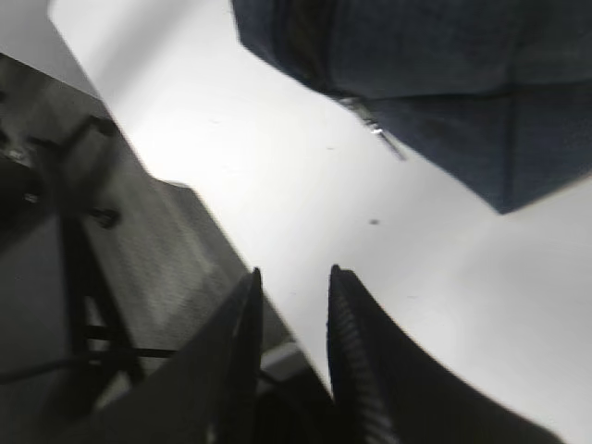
Input: Give me the range from the camera to the spot at (111,130).
Output: 203.0 cm
Input: I want to know how far the spot at (524,424) is from the camera.
Output: 5.9 cm
Input: Please report the distance between the lens and the spot at (490,178).
Output: 19.7 cm
